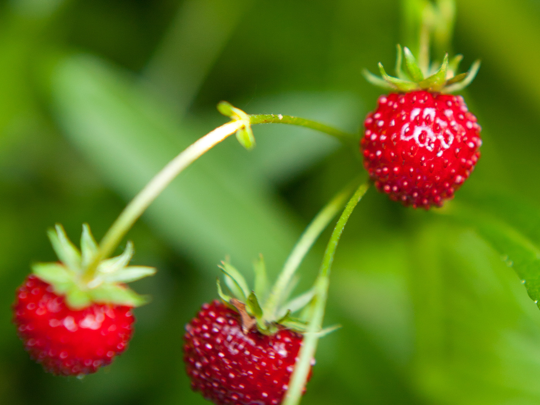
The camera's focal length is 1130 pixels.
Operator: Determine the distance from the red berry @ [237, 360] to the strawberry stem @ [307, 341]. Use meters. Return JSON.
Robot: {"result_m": 0.010}
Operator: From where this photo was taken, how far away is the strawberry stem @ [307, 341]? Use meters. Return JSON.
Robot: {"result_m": 0.103}
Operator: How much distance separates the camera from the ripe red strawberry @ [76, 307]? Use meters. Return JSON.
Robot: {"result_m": 0.107}
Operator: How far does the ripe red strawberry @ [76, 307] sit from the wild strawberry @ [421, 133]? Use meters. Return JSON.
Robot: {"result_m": 0.037}
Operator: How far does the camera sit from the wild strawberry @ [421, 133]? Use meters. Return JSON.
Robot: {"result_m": 0.108}
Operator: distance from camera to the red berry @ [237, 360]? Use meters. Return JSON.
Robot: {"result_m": 0.110}
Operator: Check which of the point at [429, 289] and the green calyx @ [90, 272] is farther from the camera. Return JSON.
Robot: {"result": "point at [429, 289]"}
